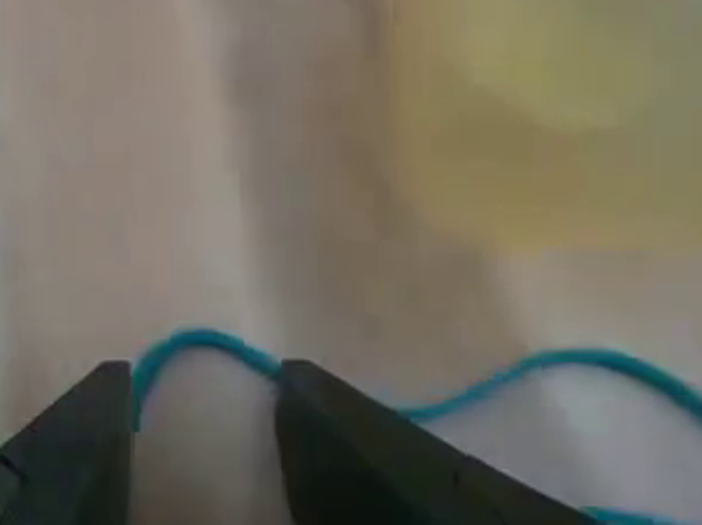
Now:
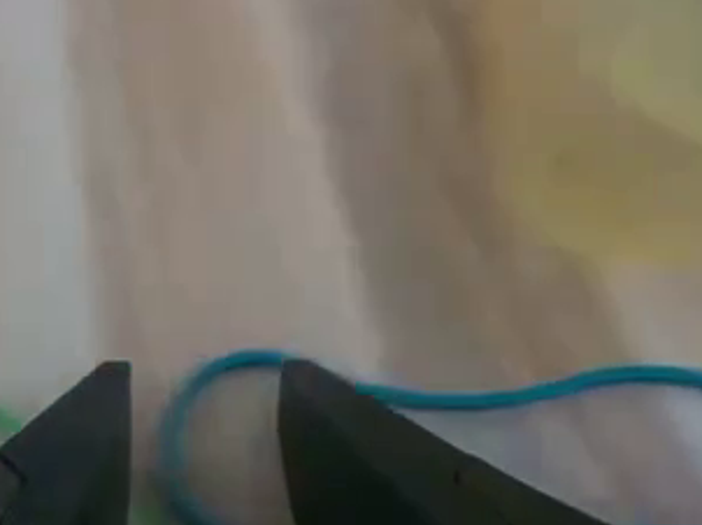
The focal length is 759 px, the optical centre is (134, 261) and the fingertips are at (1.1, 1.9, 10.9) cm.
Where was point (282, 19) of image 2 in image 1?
out of view
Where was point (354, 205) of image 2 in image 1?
[256, 187]
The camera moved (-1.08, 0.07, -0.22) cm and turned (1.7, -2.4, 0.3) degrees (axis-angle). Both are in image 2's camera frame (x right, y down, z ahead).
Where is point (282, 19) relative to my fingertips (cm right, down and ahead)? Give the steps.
Same point in image 1: out of view, so can't triangulate
Depth by eye ≈ 14.1 cm
Right of the camera = (x − centre x) × depth / focal length = (282 − 134) × 14.1 / 759 = 2.7 cm
Down from the camera = (y − centre y) × depth / focal length = (19 − 261) × 14.1 / 759 = -4.5 cm
Offset = (right, down, depth) − fingertips = (2.7, -4.5, 14.1) − (1.1, 1.9, 10.9) = (1.6, -6.4, 3.2) cm
Between the fingers? no
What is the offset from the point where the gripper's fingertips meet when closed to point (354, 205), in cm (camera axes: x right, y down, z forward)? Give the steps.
Same point in image 1: (256, 187)
Lens distortion: small
With the camera's turn undone = (256, 187) rotated by (-1.7, 2.4, -0.3) degrees = (288, 208)
Shift in x = 288 − 354 = -66 px
Pixels from centre = 288 − 134 = 154 px
Depth = (focal length × move right − pixels from centre × move ahead) / shift = (759 × (-1.08) − 154 × (-0.22)) / (-66) = (-819.72 − (-33.88)) / (-66) = -785.84 / (-66) = 11.9 cm
Right of the camera = (x − centre x) × depth / focal length = (354 − 134) × 11.9 / 759 = 3.4 cm
Down from the camera = (y − centre y) × depth / focal length = (205 − 261) × 11.9 / 759 = -0.9 cm
Offset = (right, down, depth) − fingertips = (3.4, -0.9, 11.9) − (1.1, 1.9, 10.9) = (2.3, -2.8, 1.0) cm
Between the fingers? no
